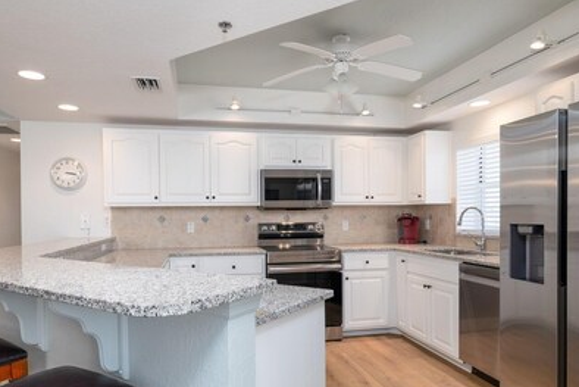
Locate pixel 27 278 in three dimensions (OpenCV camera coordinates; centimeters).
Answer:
(-78, 25, 113)

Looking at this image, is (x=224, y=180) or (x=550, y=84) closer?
(x=550, y=84)

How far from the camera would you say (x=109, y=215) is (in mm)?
4052

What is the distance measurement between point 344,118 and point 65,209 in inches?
119

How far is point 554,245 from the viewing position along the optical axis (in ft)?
6.66

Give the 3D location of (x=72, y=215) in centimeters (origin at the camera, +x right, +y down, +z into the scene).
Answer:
(-220, 23, 394)

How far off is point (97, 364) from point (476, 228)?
3.46 meters

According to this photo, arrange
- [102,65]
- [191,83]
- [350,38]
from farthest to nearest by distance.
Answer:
[191,83], [350,38], [102,65]

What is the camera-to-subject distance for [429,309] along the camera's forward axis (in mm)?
3463

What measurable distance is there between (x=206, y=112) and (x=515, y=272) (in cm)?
302

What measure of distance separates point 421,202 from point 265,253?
1738 millimetres

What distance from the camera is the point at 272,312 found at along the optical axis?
4.00 feet

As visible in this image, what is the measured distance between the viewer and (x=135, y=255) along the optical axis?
336 centimetres

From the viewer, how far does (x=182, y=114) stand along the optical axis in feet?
13.0

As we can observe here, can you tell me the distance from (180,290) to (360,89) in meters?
3.70

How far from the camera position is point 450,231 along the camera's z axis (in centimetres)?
417

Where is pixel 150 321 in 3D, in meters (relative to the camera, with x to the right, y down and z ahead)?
(-0.41, 0.38, 1.13)

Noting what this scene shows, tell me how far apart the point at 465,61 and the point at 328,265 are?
218 cm

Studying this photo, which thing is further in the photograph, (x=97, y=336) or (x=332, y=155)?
(x=332, y=155)

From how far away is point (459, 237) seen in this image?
4.04 m

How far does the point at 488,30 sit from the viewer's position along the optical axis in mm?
2936

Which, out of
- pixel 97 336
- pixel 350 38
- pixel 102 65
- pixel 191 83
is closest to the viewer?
pixel 97 336

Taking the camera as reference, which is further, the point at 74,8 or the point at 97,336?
the point at 74,8
